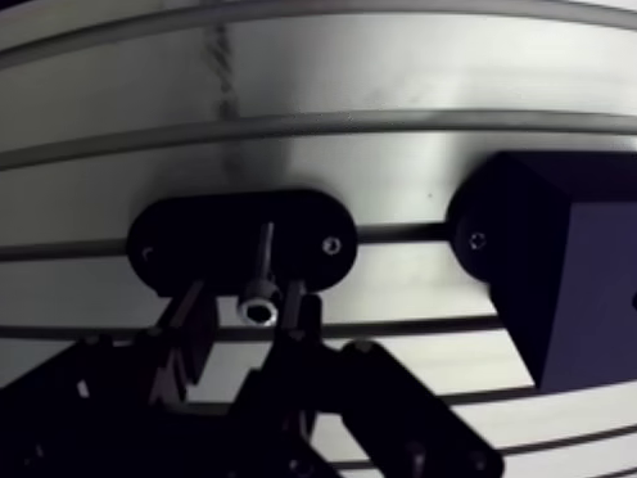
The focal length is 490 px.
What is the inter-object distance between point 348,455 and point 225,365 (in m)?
0.093

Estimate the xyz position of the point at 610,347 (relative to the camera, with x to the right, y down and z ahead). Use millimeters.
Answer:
(107, 40, 155)

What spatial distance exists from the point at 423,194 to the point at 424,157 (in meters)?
0.017

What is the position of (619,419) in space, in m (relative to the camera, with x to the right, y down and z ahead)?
(0.195, 0.117, 0.260)

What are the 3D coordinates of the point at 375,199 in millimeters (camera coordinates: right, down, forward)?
(25, -17, 211)

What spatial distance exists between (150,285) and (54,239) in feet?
0.198

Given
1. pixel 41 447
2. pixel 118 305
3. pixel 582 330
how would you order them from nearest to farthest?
pixel 41 447, pixel 582 330, pixel 118 305

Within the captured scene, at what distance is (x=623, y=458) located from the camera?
10.84 inches

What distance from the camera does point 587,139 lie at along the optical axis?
0.643 ft

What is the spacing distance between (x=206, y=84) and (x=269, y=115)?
3.0 centimetres

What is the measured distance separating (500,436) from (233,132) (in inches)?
8.93

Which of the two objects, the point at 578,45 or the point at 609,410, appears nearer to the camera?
the point at 578,45

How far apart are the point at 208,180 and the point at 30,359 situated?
166 mm

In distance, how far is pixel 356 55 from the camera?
188 mm

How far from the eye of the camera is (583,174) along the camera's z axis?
0.164m

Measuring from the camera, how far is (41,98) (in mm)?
196

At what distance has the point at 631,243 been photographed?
0.140 m

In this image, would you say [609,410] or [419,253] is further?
[609,410]

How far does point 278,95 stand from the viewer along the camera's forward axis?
7.68 inches

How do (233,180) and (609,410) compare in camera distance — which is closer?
(233,180)

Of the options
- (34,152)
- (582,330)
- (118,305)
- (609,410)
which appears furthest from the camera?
(609,410)

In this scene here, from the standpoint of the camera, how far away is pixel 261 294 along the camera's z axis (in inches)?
6.69

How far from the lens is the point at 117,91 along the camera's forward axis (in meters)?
0.195
